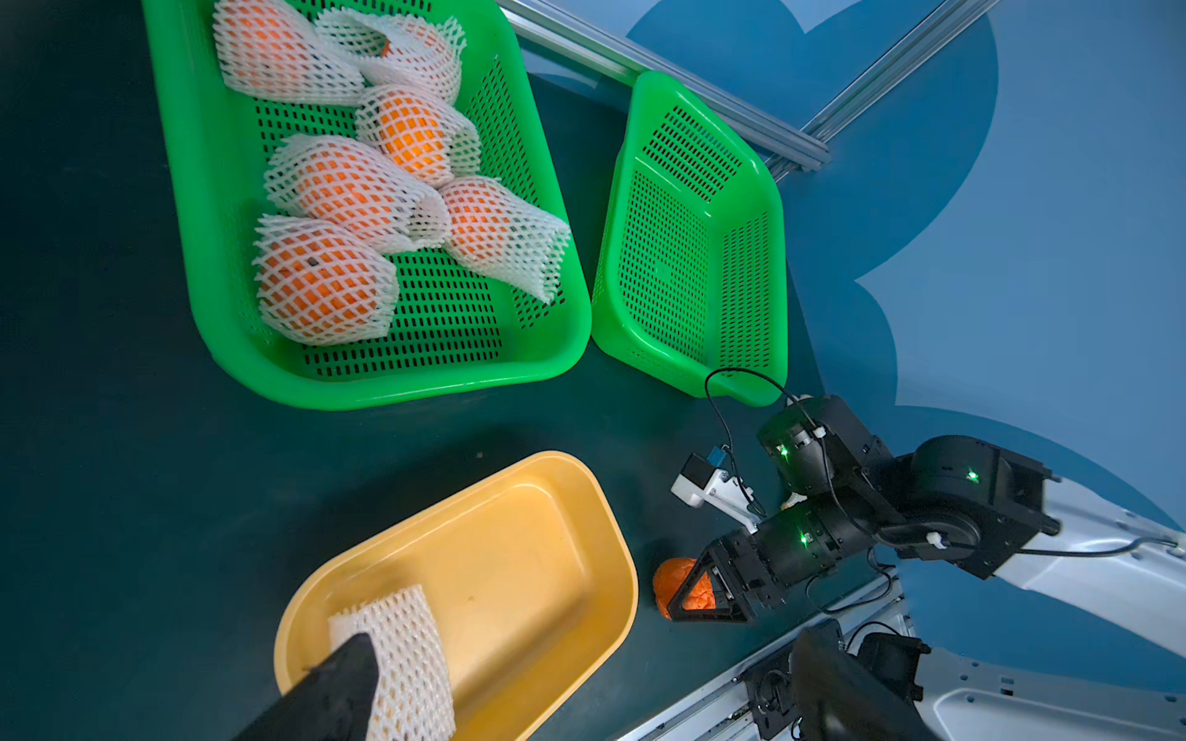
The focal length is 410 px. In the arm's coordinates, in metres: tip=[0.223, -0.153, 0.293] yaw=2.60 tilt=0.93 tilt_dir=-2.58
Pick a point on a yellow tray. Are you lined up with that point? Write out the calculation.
Yellow tray: at (516, 554)
Spot straight below the gripper: (398, 571)
Error right in the image ≈ 0.096 m
Error up in the image ≈ 0.011 m
Image right, in the arm's axes = (cos(yaw), sin(yaw)) = (cos(2.60), sin(2.60)) = (-0.857, 0.516)
Image up, in the arm's axes = (-sin(yaw), cos(yaw)) = (-0.516, -0.857)
Move = error right × image right + error up × image up = 0.096 × (-0.857, 0.516) + 0.011 × (-0.516, -0.857) = (-0.088, 0.040) m
Goal = tip + move = (0.223, -0.153) + (-0.088, 0.040) = (0.135, -0.113) m
Length of the move = √((-0.088)² + 0.040²) = 0.097 m
Lined up (within 0.02 m)? 0.097 ≥ 0.02, so no
